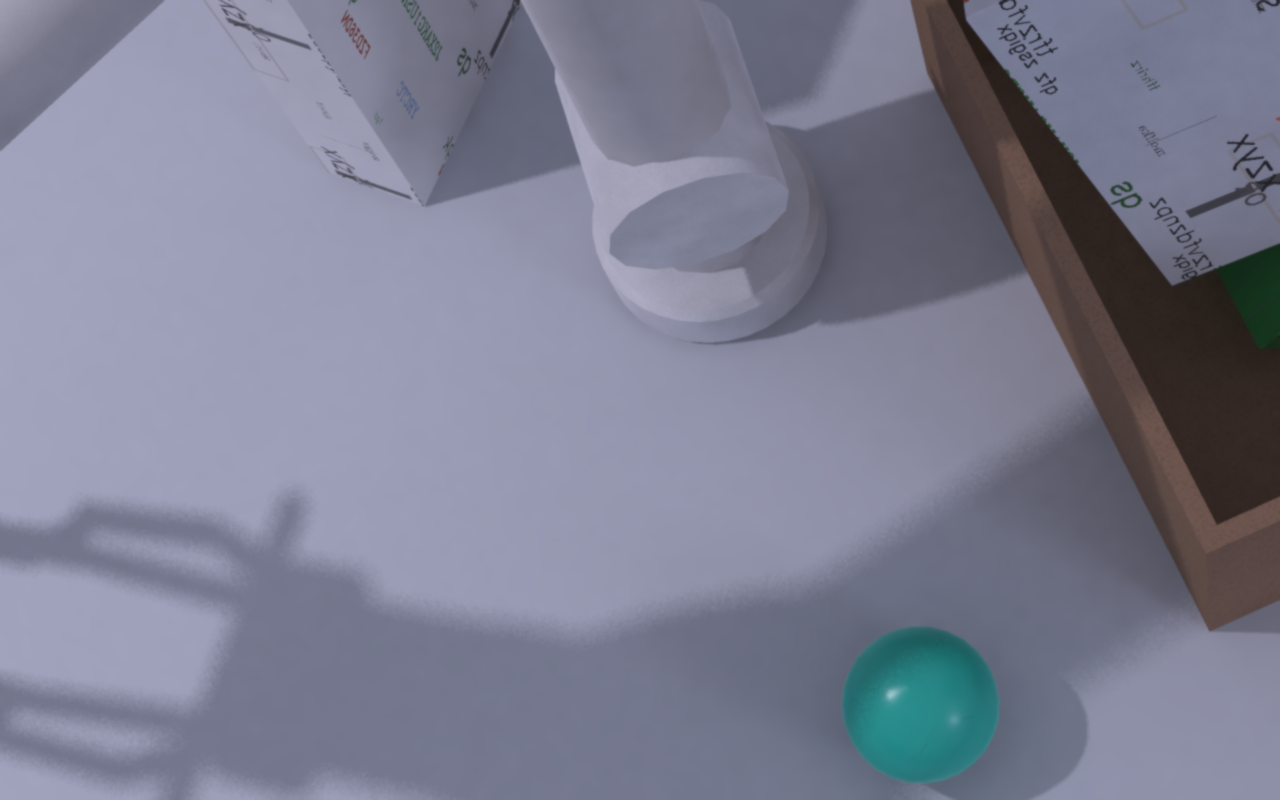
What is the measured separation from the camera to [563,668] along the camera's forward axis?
1.310 m

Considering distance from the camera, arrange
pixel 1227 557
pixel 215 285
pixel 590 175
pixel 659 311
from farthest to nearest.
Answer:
1. pixel 215 285
2. pixel 659 311
3. pixel 590 175
4. pixel 1227 557

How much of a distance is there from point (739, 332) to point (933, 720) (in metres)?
0.223

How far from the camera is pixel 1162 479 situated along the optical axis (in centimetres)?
117.9

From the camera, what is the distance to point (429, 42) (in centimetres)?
134.2

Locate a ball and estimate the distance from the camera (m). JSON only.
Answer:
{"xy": [920, 704], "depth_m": 1.205}

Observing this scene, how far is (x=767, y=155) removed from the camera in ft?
4.020

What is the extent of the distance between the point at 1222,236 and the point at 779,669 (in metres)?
0.274

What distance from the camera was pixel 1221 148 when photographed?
1.158 metres

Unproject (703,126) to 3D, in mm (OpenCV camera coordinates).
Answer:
(26, -113, 1200)

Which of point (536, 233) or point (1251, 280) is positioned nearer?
point (1251, 280)

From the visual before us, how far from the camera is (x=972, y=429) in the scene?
4.297ft

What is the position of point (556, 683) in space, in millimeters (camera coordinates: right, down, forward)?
(-38, 128, 1308)

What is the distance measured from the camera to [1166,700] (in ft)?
4.109

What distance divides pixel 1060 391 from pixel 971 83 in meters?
0.157

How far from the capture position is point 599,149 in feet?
4.031

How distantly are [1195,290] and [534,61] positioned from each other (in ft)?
1.115

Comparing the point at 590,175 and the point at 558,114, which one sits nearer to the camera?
the point at 590,175
